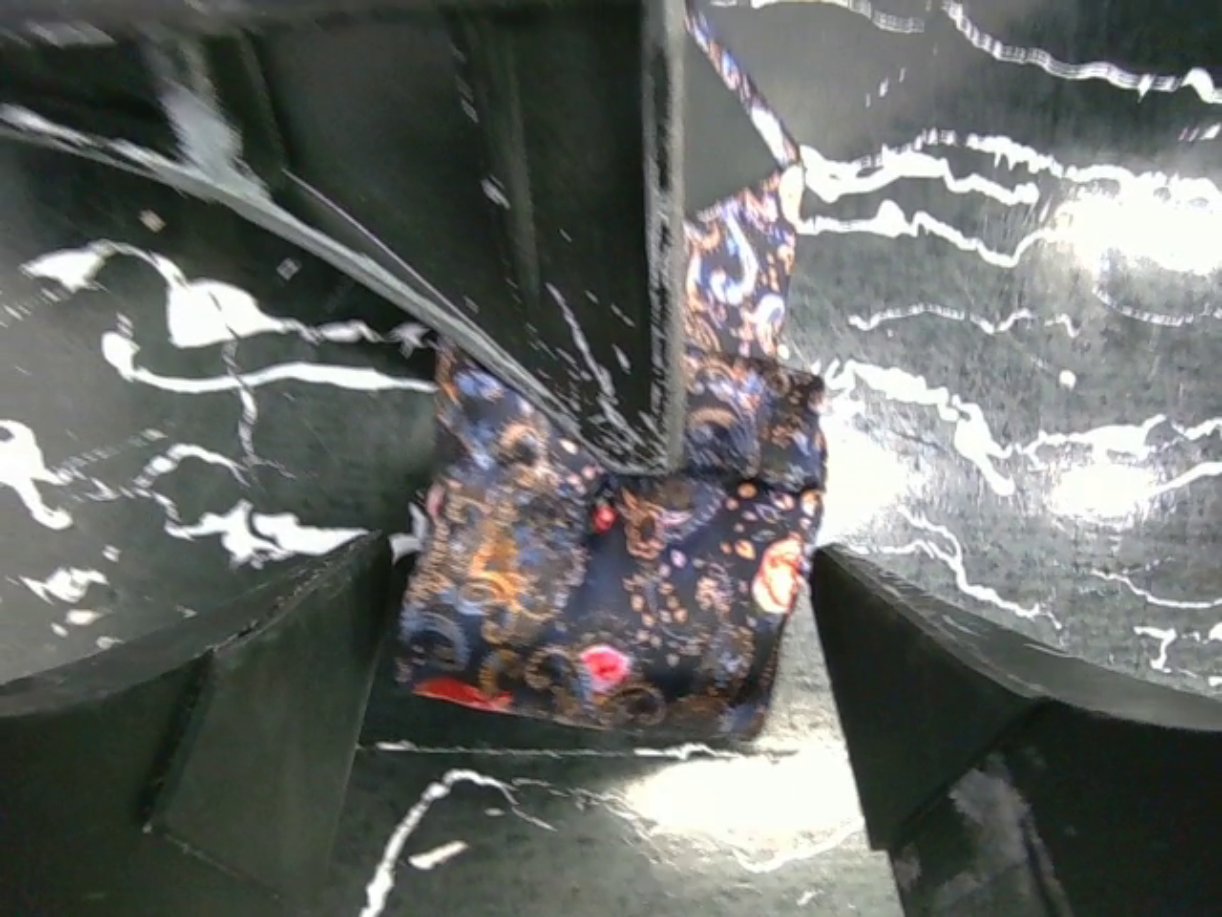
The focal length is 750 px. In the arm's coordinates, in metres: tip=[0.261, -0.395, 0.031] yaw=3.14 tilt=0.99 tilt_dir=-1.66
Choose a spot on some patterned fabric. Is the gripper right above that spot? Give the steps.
Patterned fabric: pixel (583, 597)
Spot straight below the gripper: (604, 562)
Gap right in the image ≈ -0.006 m
Gap up in the image ≈ -0.006 m
Image right, in the arm's axes = (cos(yaw), sin(yaw)) = (cos(3.14), sin(3.14)) = (-1.000, 0.002)
Image up, in the arm's axes = (-sin(yaw), cos(yaw)) = (-0.002, -1.000)
Move = gap right · image right + gap up · image up = -0.006 · (-1.000, 0.002) + (-0.006) · (-0.002, -1.000) = (0.006, 0.006) m
Target = tip + move = (0.261, -0.395) + (0.006, 0.006) = (0.267, -0.389) m
Distance to move = √(0.006² + 0.006²) = 0.008 m
Lined up (within 0.02 m)? 0.008 < 0.02, so yes
